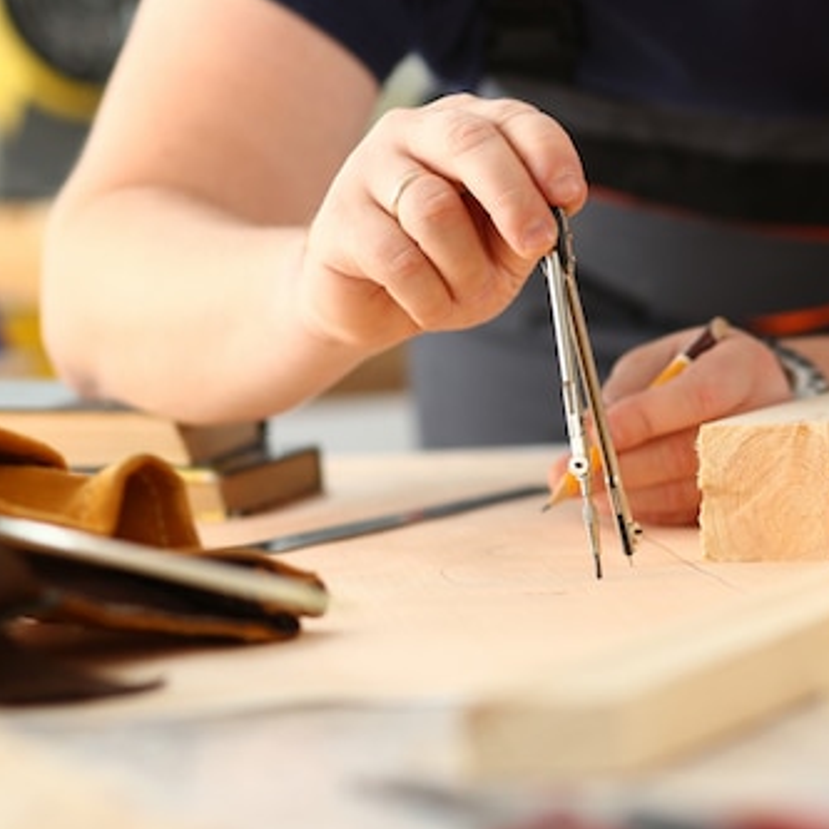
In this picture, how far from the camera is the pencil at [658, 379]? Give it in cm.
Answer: 139.6 centimetres.
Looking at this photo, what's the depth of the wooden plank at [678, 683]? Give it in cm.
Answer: 93.3 centimetres.
